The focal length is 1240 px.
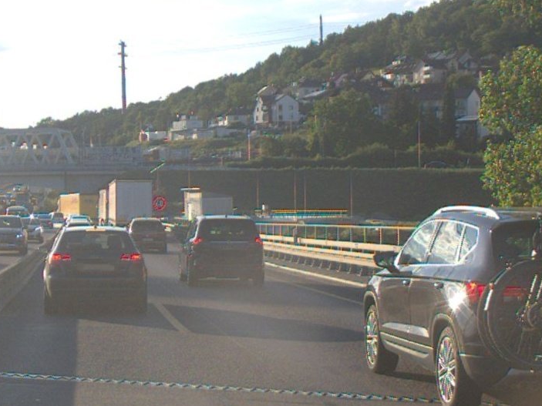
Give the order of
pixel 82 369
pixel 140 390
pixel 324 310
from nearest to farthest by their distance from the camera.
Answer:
pixel 140 390 → pixel 82 369 → pixel 324 310

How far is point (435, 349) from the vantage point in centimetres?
1070

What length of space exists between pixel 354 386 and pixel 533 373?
3.18m

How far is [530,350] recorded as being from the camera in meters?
8.12

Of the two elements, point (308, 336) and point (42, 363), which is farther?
point (308, 336)

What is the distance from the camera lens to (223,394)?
35.9ft

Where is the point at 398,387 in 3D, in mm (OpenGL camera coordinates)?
(1160, -1608, -11593)

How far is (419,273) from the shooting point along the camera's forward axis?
1142 centimetres

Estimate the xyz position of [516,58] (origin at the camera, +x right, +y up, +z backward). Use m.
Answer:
(9.06, 5.15, -47.99)

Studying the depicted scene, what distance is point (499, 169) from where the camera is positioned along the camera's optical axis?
46.4 m

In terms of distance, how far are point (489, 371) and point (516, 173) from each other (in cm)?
3765

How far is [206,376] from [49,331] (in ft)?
17.2

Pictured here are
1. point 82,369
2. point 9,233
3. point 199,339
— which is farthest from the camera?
point 9,233

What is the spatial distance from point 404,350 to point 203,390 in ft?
6.44

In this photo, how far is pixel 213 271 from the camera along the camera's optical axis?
93.7 feet

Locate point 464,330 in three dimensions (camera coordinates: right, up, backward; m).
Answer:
(1.48, -0.94, -9.82)

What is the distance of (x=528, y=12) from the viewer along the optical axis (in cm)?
4220

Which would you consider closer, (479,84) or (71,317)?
(71,317)

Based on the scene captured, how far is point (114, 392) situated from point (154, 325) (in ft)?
22.9

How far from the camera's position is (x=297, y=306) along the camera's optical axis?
2240 centimetres

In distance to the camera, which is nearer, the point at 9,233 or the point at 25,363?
the point at 25,363

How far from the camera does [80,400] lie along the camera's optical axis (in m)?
10.5

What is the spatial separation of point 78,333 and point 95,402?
6.46m
